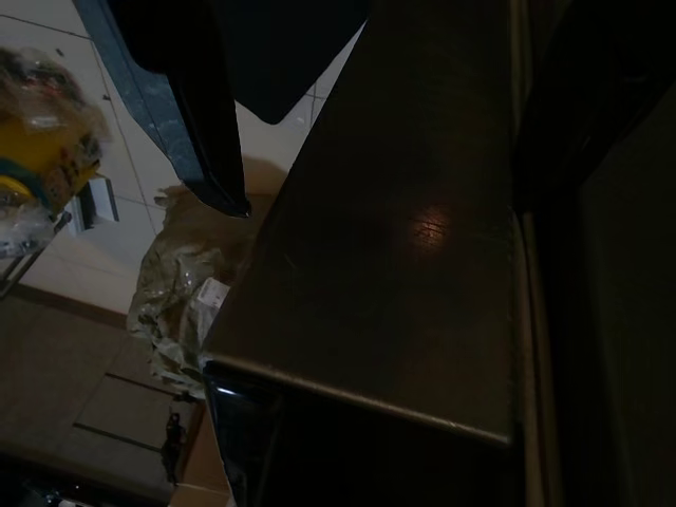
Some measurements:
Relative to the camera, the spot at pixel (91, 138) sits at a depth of 1125 millimeters.
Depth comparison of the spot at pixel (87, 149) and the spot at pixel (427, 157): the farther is the spot at pixel (87, 149).
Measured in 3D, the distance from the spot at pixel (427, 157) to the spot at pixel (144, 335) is 1096 millimeters.
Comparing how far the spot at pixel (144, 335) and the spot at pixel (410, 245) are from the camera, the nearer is the spot at pixel (410, 245).
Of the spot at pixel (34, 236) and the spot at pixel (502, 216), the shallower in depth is the spot at pixel (502, 216).
